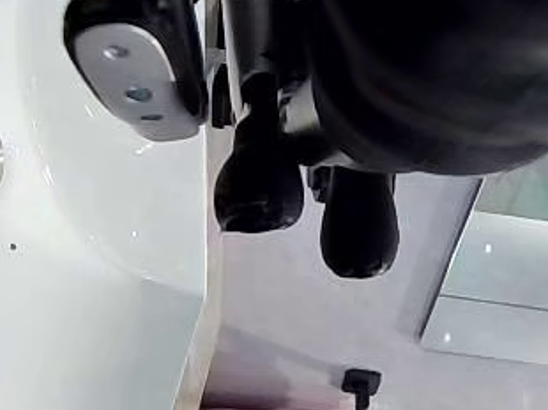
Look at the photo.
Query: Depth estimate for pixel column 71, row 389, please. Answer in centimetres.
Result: About 42.2 cm
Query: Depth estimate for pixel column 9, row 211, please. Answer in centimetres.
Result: About 41.6 cm
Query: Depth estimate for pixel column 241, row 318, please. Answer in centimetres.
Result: About 82.7 cm
